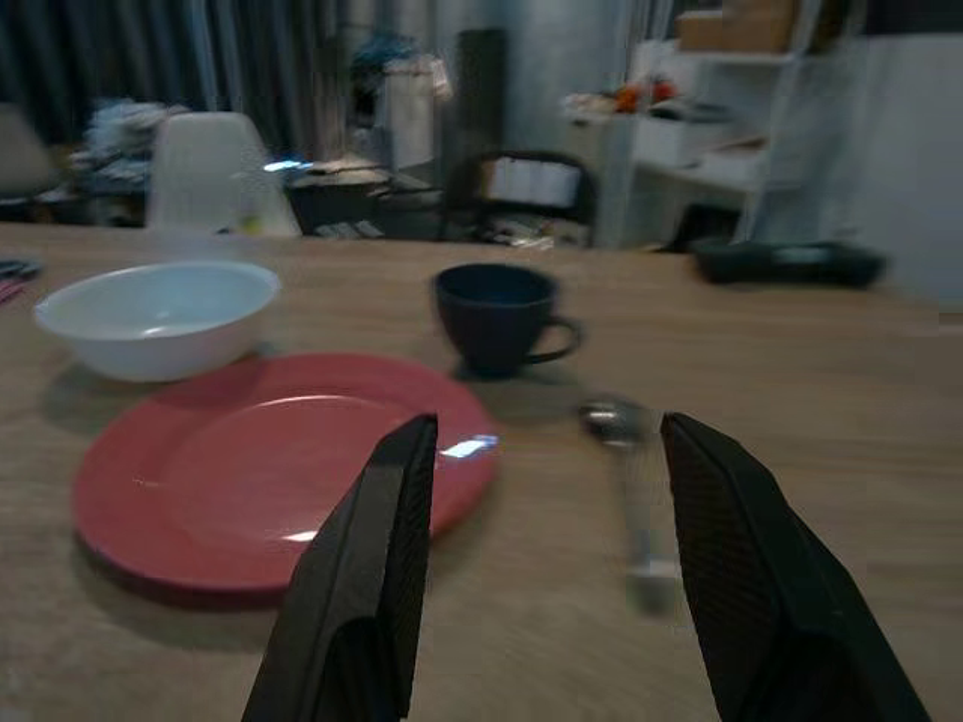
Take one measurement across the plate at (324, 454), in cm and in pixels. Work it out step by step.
Physical size: about 20.8 cm
Edge pixels: (81, 537), (477, 402)
Size in pixels = sqrt((477 - 81)^2 + (537 - 402)^2) = 418 px
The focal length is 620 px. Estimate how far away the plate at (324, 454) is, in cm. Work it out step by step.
Depth = focal length * physical size / size in pixels = 620 * 20.8 / 418 = 30.9 cm
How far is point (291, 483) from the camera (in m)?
0.326
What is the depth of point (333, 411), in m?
0.383
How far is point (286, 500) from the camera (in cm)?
31.3
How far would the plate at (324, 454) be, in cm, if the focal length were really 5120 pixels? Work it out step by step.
Depth = focal length * physical size / size in pixels = 5120 * 20.8 / 418 = 254.8 cm
